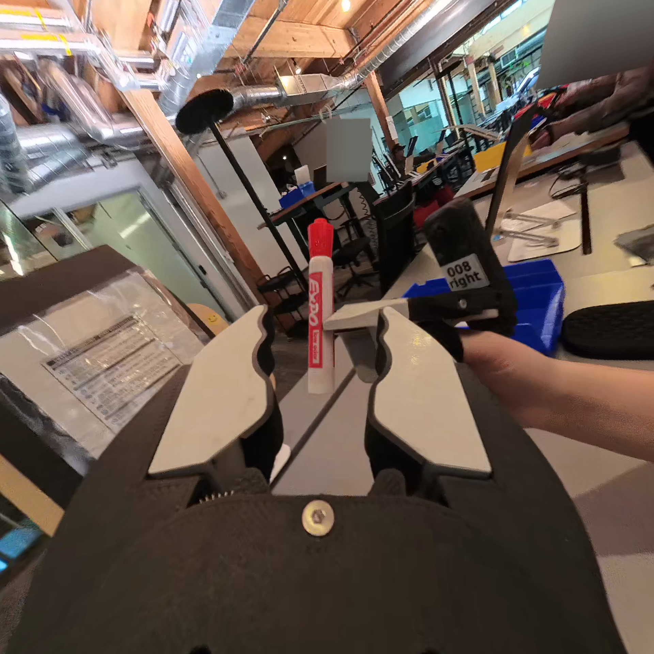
[request] What depth would a depth sensor at the camera report for the point at (216,96), in m?
[reply] 1.65 m from the camera.
[request] What is the Euclidean distance between the point at (311,294) and the point at (251,21), in m?
[reply] I get 5.12 m.
[request] How far from the camera would you say the point at (104,14) is, in m?
[reply] About 2.06 m.
[request] Is the point at (363,488) in excess of 0.18 m from the lens? Yes or no?
[reply] Yes
[request] What's the camera depth reading for the point at (194,216), in m?
[reply] It's 4.44 m away.
